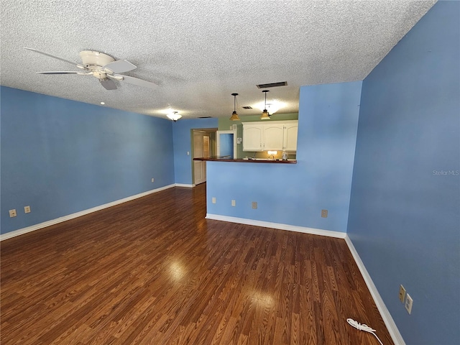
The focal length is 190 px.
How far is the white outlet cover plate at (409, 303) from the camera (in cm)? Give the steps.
Edge pixels: (410, 295), (407, 312)
Real span ≈ 12.1 cm
Span in the image = √((410 - 407)² + (312 - 295)²) = 17 px
Depth = focal length · real span / span in the image = 190 · 12.1 / 17 = 135.2 cm
